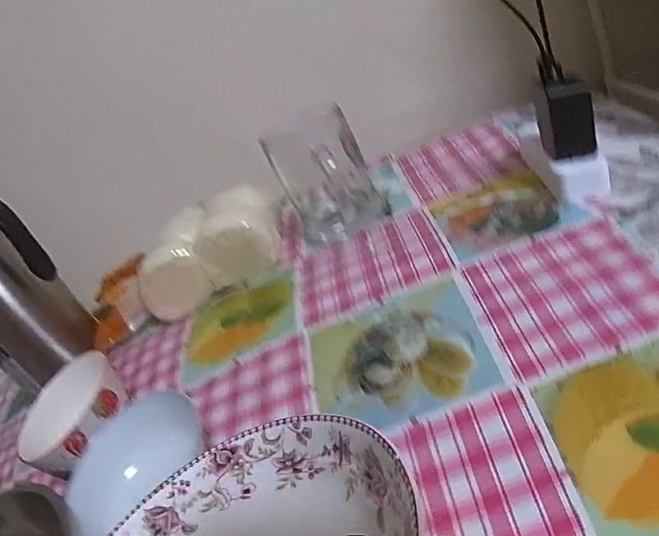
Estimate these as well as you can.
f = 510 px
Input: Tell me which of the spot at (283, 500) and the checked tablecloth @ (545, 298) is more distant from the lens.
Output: the checked tablecloth @ (545, 298)
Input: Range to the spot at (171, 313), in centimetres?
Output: 49.5 centimetres
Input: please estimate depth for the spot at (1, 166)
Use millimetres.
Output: 599 millimetres
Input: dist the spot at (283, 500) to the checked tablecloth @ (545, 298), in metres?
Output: 0.212 metres
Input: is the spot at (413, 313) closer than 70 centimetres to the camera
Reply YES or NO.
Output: YES
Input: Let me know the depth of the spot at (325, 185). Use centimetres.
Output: 46.0 centimetres
